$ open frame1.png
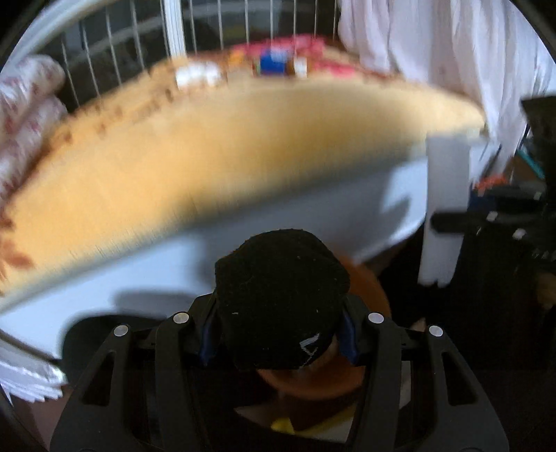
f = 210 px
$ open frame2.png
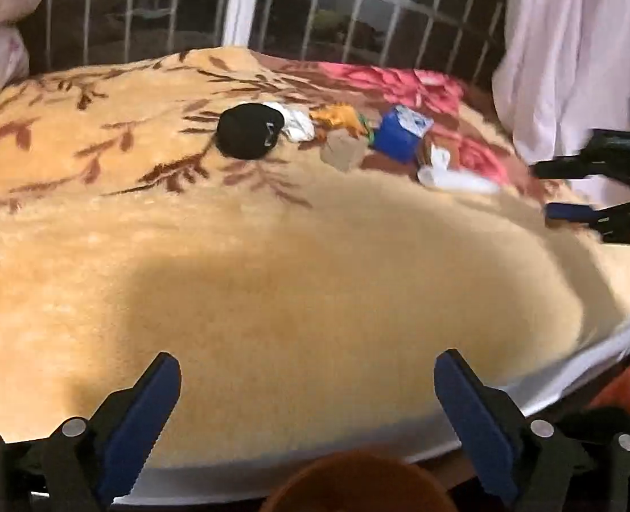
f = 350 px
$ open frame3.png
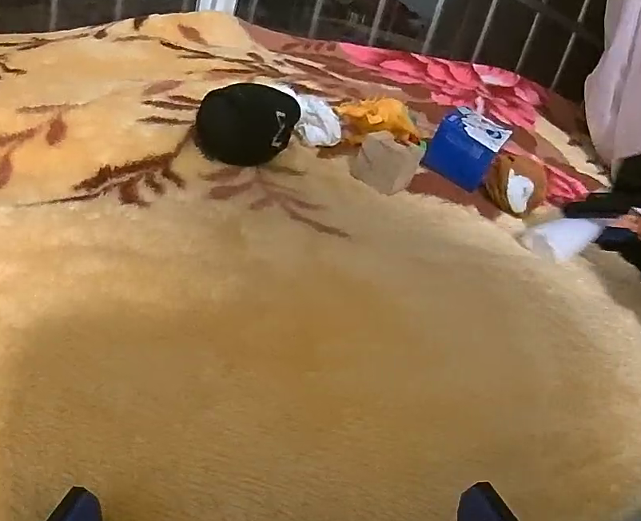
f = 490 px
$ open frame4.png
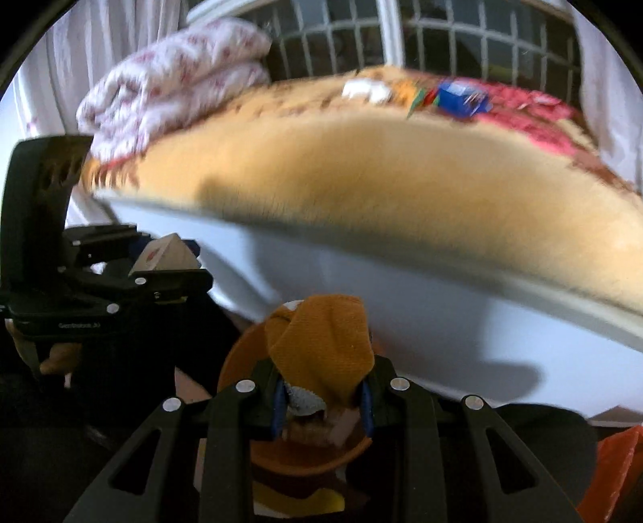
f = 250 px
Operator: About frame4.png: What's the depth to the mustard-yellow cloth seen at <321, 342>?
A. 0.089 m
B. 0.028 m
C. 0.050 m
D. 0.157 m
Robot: A
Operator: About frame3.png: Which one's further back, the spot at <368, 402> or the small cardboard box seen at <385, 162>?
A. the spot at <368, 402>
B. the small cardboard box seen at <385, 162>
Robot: B
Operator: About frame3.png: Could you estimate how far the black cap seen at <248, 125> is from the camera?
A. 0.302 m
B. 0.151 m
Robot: A
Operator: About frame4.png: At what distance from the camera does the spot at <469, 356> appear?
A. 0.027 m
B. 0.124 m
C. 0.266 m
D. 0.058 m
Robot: C
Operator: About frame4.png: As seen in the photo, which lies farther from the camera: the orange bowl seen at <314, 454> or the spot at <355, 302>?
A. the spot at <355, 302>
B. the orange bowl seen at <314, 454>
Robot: B
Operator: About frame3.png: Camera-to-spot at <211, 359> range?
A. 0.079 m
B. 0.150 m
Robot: B
